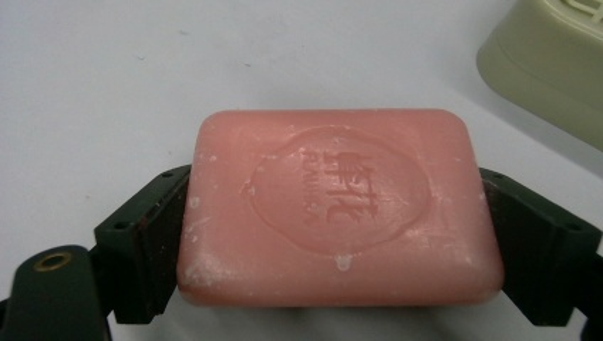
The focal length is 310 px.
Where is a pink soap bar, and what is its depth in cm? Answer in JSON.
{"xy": [334, 206], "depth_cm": 6.9}
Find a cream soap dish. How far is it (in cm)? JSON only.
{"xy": [555, 64], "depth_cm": 10.4}
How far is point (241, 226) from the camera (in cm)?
6.8
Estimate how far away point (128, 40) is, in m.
0.14
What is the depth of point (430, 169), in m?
0.07
